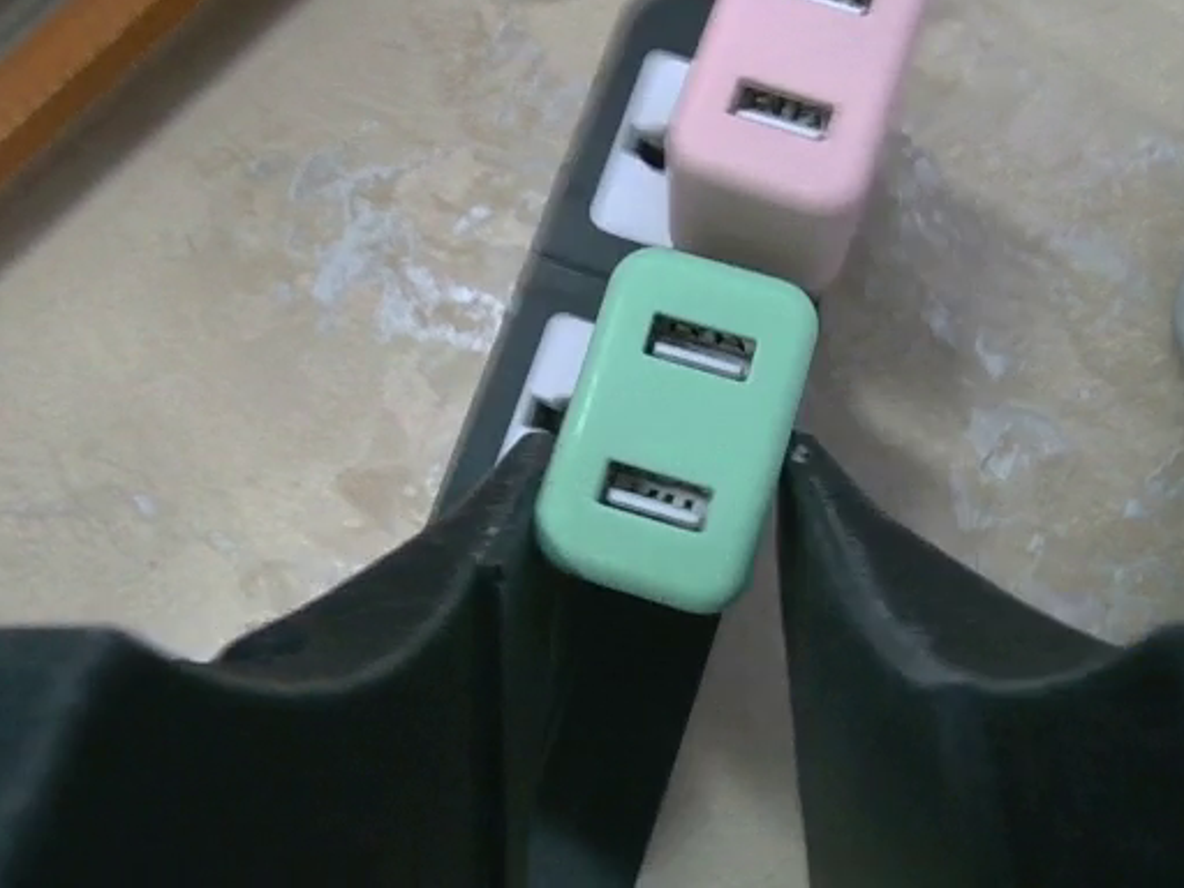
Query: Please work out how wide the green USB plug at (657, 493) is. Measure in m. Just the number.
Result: 0.025
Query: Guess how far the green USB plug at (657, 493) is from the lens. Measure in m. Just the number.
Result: 0.118
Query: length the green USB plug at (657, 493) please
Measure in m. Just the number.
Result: 0.040
